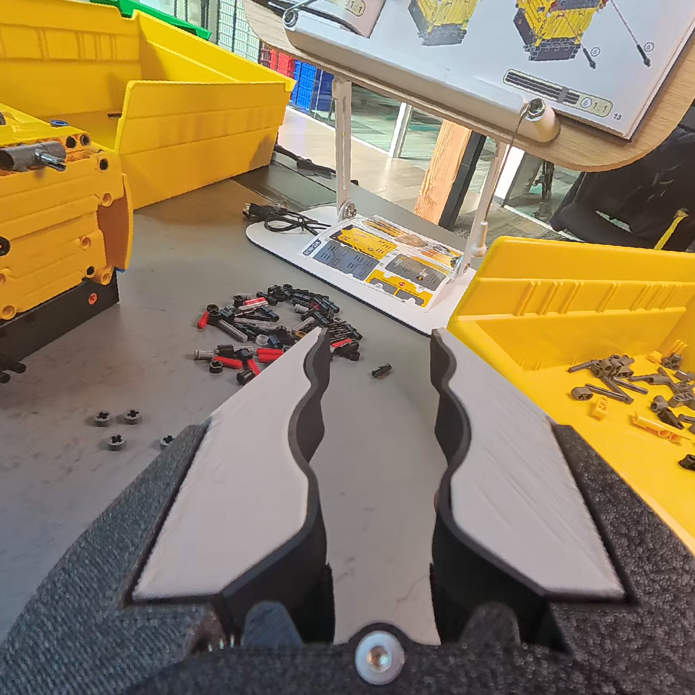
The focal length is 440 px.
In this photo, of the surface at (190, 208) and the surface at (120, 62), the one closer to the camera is the surface at (190, 208).
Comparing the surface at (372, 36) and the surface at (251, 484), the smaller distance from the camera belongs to the surface at (251, 484).
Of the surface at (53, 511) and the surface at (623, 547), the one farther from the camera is the surface at (53, 511).
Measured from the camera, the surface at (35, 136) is 0.20 m away.
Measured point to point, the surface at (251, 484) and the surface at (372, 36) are 0.34 m apart.
